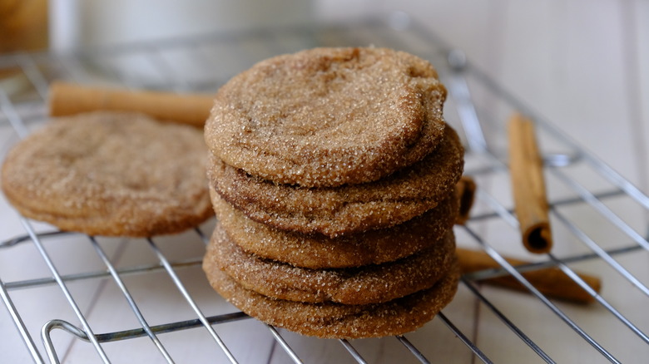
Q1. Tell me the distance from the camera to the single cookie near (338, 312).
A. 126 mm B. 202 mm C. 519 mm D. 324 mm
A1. D.

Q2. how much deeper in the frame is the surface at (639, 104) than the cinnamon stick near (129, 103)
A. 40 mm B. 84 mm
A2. B.

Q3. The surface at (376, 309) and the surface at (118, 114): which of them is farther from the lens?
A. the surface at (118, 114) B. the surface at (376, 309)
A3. A.

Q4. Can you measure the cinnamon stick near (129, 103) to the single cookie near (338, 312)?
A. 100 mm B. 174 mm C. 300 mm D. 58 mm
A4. B.

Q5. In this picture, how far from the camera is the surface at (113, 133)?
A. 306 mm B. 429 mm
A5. B.

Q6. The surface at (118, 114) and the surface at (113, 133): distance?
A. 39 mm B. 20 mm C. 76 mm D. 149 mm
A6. B.

